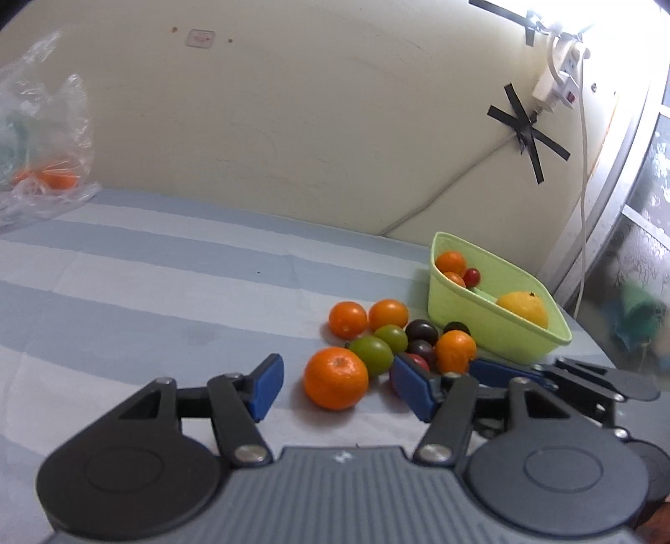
What's the camera's distance to the spot at <174, 112>?
(A) 31 centimetres
(B) 57 centimetres
(C) 9 centimetres
(D) 16 centimetres
(A) 31 centimetres
At what distance from the camera does the spot at <137, 269> appear?
(A) 47 centimetres
(B) 22 centimetres
(C) 32 centimetres
(B) 22 centimetres
Estimate, in the real 3D scene, the distance from the spot at <233, 237> to the spot at <207, 295>.
(A) 21 centimetres
(B) 39 centimetres
(C) 11 centimetres
(C) 11 centimetres
